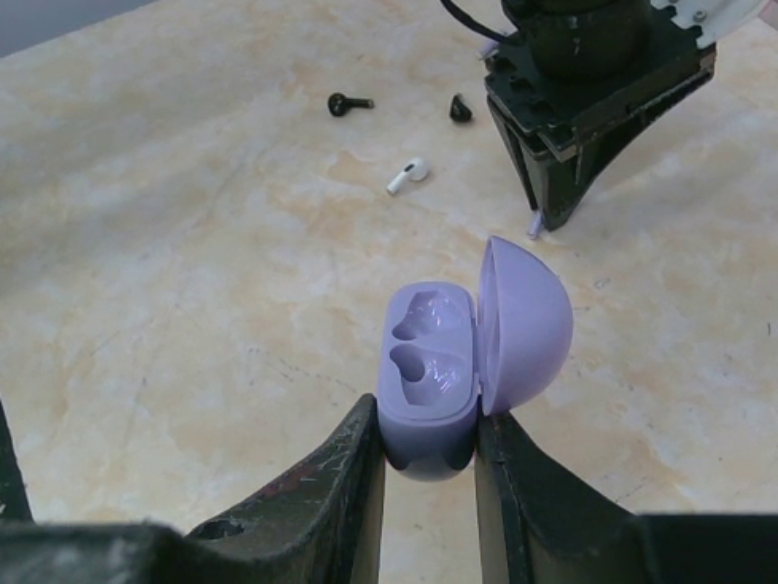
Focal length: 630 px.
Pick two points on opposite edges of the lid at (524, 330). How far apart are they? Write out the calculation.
Real span ≈ 3.2 cm
Endpoints: (524, 250), (524, 401)
Apparent span = 401 − 250 = 151 px
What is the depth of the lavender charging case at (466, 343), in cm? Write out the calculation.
Real span ≈ 4.7 cm
Endpoints: (380, 429), (546, 266)
Apparent span = √((546 − 380)² + (429 − 266)²) = 233 px
Depth = focal length × real span ÷ apparent span = 630 × 4.7 ÷ 233 = 12.7 cm
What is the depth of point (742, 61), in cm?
46.6
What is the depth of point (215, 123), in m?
0.465
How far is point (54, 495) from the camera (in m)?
0.303
